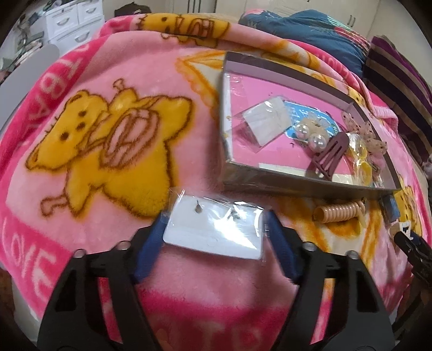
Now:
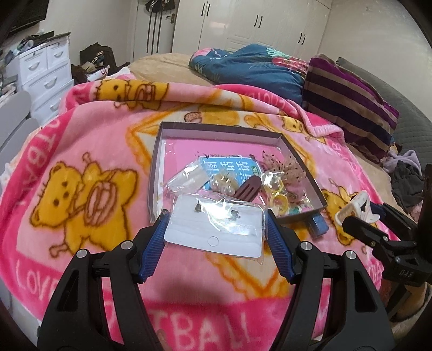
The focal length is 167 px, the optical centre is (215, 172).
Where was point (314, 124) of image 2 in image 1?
[375, 103]
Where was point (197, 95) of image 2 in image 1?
[263, 40]
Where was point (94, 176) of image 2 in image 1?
[127, 104]
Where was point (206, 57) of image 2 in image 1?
[260, 15]
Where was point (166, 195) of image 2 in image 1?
[238, 132]
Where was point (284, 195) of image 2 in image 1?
[369, 165]
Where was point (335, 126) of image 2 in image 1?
[392, 111]
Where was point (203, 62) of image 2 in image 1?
[258, 19]
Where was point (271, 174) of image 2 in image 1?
[356, 136]
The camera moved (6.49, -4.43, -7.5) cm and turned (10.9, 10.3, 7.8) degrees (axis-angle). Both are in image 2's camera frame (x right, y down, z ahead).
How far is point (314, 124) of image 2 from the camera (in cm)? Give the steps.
In image 1: (375, 103)
Lens distortion: too large to triangulate
Depth ≈ 54.3 cm
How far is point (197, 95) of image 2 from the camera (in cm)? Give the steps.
In image 1: (263, 40)
Lens distortion: too large to triangulate
Depth ≈ 43.6 cm
